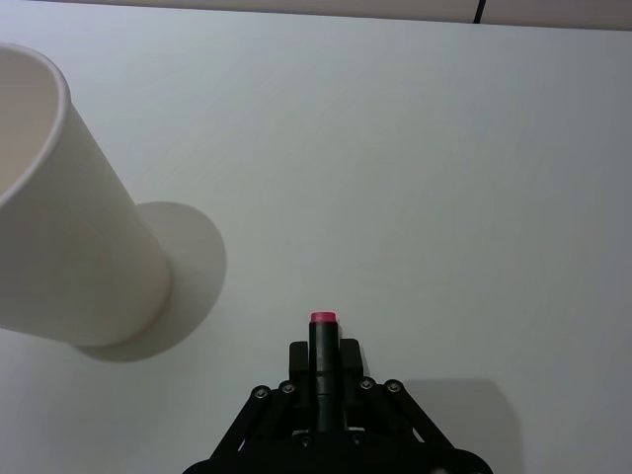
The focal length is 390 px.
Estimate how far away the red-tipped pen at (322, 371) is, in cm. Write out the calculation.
Physical span ≈ 1.2 cm
Opposite edges: (310, 372), (340, 370)
Span in pixels = √((340 − 310)² + (372 − 370)²) = 30 px
Depth = focal length × physical span / span in pixels = 390 × 1.2 / 30 = 15.6 cm
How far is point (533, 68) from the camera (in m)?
0.26
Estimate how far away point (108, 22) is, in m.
0.33
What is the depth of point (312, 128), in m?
0.25
